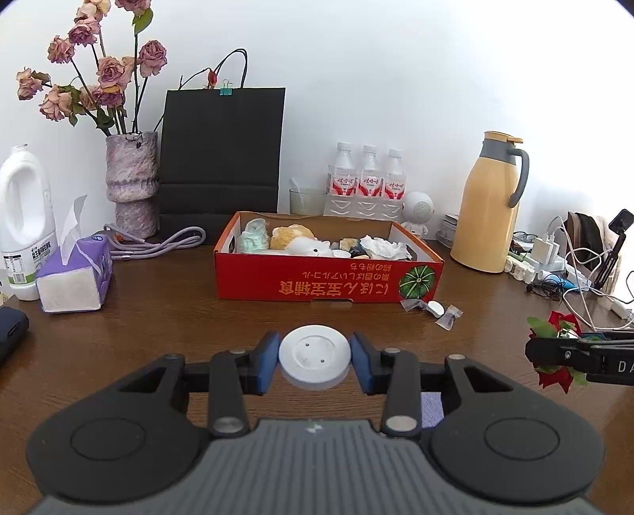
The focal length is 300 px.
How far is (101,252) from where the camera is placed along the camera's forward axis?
350 millimetres

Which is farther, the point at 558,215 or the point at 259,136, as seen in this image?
the point at 558,215

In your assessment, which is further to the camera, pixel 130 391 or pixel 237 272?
pixel 237 272

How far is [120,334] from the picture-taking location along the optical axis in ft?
0.954

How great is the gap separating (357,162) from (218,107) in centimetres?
33.2

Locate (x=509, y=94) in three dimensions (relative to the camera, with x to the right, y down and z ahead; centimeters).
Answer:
(57.4, -51.0, 62.8)

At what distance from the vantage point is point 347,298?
1.355 ft

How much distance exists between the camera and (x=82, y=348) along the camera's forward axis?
0.252 meters

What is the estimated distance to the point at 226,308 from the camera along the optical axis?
376mm

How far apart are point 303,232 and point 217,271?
0.207 metres

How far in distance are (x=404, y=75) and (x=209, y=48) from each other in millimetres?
472

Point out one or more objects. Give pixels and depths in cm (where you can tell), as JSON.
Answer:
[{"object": "yellow thermos", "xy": [487, 206], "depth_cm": 54.0}, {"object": "small white capsule", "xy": [435, 308], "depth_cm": 40.0}, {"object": "red cardboard box", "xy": [325, 283], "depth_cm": 39.9}, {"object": "black paper bag", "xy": [222, 159], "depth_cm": 53.1}, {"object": "purple tissue pack", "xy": [75, 277], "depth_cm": 28.7}, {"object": "glass", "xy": [307, 201]}]

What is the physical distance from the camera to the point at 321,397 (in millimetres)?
254

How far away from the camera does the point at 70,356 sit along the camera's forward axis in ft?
0.770

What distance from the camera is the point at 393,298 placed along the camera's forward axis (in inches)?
16.64

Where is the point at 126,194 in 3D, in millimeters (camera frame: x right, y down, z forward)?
(-393, -148, 511)

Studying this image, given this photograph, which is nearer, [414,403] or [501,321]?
[414,403]

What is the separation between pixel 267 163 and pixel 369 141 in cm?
26.8
